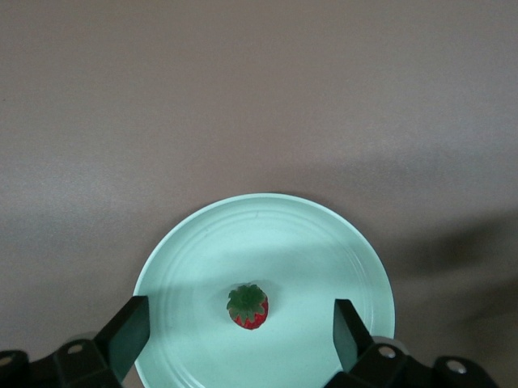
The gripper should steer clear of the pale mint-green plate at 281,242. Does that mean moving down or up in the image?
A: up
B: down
B: down
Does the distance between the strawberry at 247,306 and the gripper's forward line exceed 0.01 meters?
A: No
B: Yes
B: Yes
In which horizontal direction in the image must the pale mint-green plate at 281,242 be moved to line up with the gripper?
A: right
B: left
B: left
